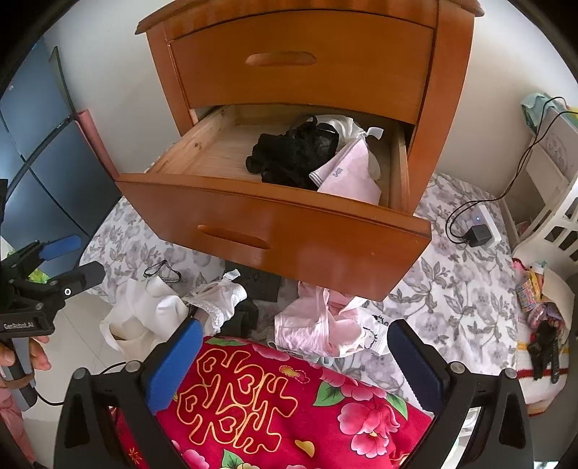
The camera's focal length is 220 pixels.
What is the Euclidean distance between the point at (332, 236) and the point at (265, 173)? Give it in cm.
16.1
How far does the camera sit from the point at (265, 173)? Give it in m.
0.295
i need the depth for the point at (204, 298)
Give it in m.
0.301
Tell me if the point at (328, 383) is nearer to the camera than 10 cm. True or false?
false
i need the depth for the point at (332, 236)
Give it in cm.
18.9
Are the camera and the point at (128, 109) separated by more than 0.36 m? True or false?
true
